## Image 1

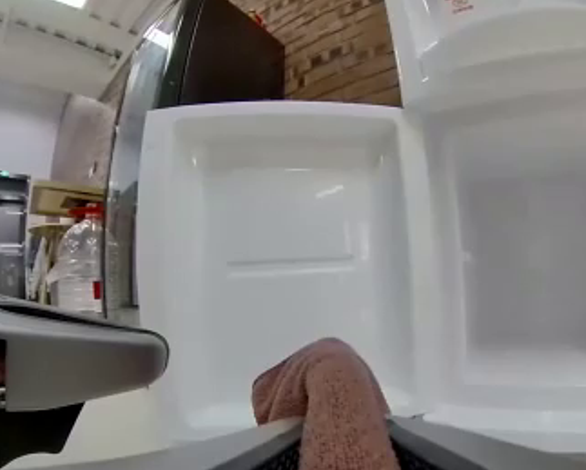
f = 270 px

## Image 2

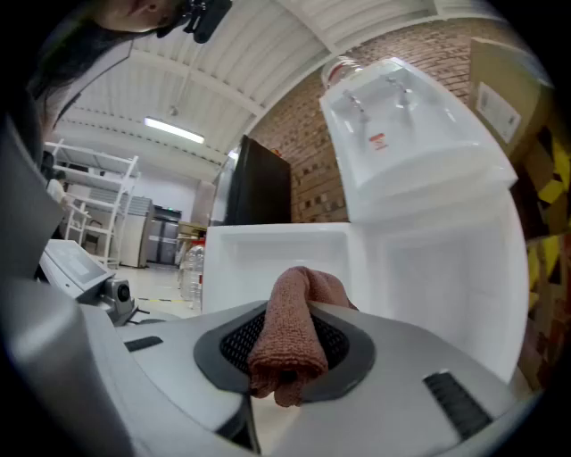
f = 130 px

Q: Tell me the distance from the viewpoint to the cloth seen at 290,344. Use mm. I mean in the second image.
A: 50
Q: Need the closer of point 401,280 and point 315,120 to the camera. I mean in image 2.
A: point 401,280
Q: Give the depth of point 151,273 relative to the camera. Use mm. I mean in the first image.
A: 260
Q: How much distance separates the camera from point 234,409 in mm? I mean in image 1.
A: 261
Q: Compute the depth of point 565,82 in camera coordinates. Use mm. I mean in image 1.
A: 183
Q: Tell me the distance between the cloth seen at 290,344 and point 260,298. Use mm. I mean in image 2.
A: 216
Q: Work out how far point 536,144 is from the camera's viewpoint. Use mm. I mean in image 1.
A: 256
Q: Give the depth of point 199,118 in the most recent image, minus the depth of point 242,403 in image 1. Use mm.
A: 1737
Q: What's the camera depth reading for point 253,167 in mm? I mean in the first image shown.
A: 311
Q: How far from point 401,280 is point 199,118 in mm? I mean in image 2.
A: 3569
